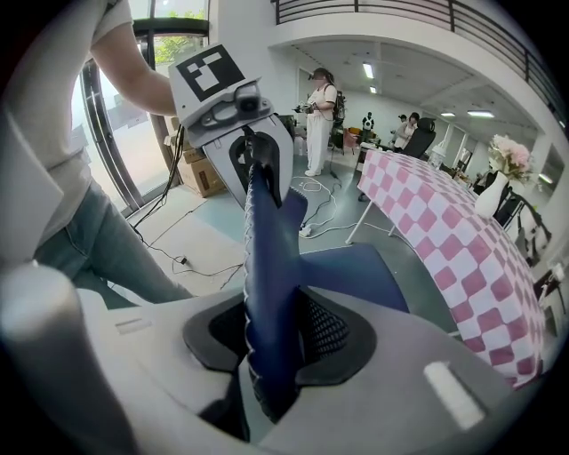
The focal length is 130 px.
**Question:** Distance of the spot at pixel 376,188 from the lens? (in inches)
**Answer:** About 25.1 inches.

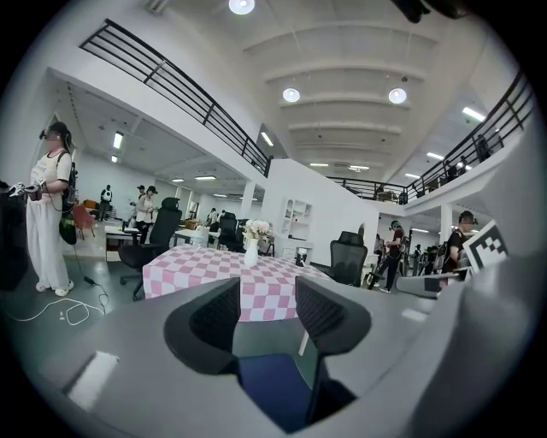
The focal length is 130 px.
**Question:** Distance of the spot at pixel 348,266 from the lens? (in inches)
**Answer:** About 57.7 inches.

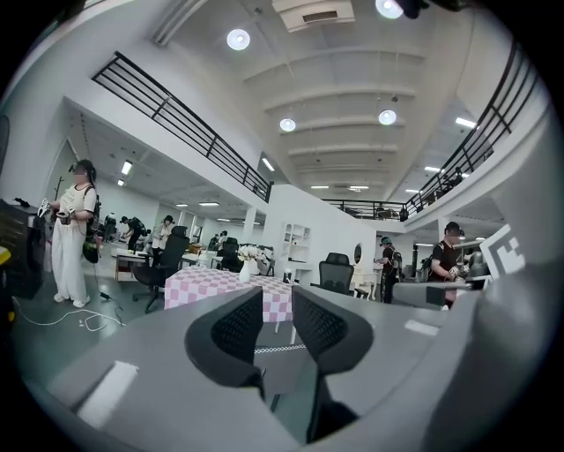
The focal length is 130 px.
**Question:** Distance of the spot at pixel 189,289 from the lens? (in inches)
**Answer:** About 31.2 inches.

